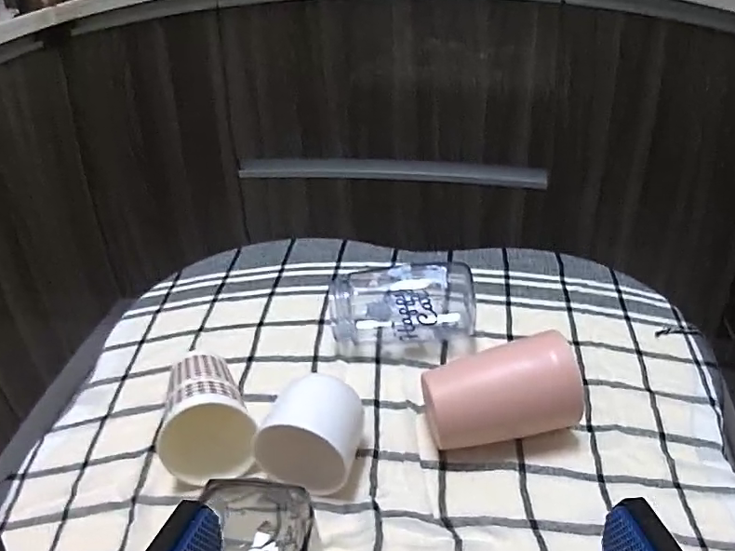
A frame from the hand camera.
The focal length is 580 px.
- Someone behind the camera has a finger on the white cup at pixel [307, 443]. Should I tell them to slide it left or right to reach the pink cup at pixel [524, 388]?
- Right.
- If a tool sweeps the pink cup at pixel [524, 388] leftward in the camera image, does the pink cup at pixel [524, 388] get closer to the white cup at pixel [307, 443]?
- Yes.
